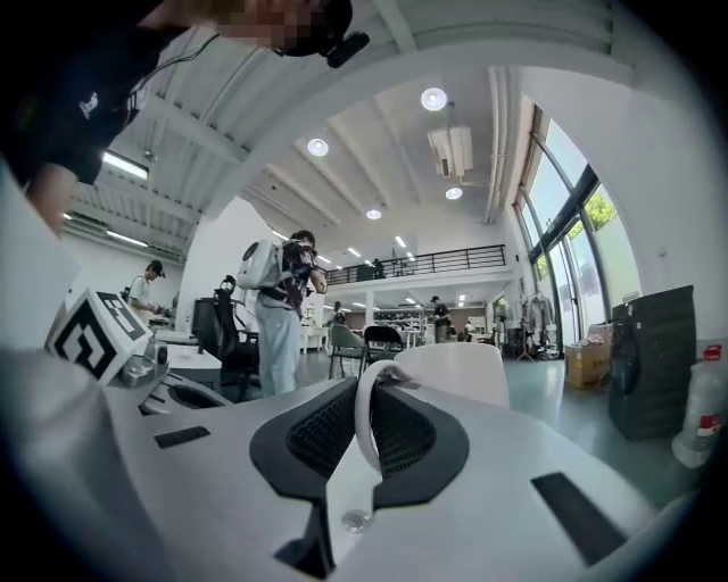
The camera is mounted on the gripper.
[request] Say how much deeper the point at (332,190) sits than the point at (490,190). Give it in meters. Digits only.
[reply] 1.88
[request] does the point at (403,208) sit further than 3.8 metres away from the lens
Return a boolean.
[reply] True
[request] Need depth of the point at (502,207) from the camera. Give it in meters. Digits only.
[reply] 4.26
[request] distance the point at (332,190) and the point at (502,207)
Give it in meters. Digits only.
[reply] 5.85
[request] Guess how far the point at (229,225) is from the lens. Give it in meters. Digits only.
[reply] 2.77
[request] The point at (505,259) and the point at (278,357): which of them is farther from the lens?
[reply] point at (505,259)
